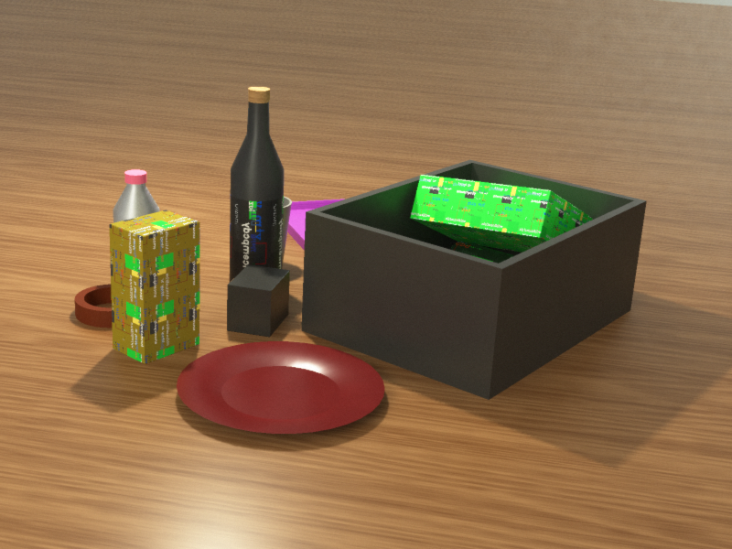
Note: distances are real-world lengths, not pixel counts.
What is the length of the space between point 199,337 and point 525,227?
463mm

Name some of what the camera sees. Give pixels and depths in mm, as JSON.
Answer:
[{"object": "bottle", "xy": [256, 193], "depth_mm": 1567}]

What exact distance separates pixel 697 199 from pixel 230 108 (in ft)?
3.870

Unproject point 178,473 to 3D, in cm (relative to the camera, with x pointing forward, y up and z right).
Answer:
(116.6, -20.7, -19.5)

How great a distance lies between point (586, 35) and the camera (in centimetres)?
437.0

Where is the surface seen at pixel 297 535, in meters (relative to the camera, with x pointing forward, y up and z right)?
(1.072, -0.250, -0.065)

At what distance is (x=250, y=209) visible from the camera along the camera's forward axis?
5.169 feet

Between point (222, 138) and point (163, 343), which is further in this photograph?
point (222, 138)

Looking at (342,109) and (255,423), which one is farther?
(342,109)

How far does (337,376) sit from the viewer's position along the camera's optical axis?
4.552 ft

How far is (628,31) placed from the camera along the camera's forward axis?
4.533m

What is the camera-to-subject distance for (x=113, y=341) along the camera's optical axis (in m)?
1.439

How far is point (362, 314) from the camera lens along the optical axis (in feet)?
4.772

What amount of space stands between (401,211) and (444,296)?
11.49 inches

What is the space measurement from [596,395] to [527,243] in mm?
288

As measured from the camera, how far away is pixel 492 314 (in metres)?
1.329

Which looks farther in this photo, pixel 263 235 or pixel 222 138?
pixel 222 138

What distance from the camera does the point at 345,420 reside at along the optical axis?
4.153 feet
